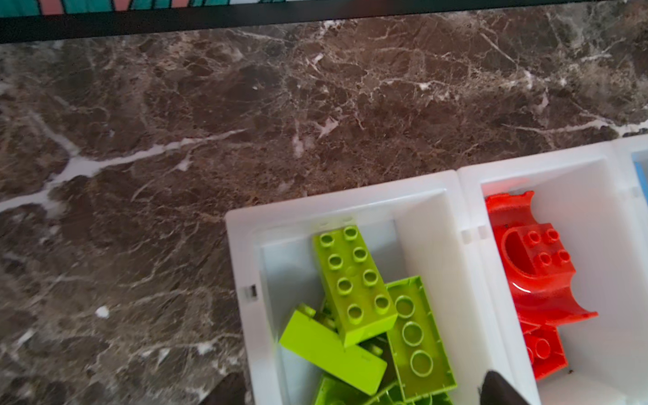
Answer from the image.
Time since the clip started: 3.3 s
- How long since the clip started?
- 3.3 seconds
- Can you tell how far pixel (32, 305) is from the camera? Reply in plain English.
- Close to 19.4cm.
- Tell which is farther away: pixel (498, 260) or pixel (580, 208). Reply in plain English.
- Pixel (580, 208) is the more distant one.
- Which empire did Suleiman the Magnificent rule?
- The Ottoman Empire
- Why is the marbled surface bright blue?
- It's dark brown, not blue.
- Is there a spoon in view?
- No, there is no spoon in view.
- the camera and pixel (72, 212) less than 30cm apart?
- yes
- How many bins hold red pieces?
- One bin holds red pieces.
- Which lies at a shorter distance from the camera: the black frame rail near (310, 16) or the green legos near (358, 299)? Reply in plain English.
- The green legos sits closer.
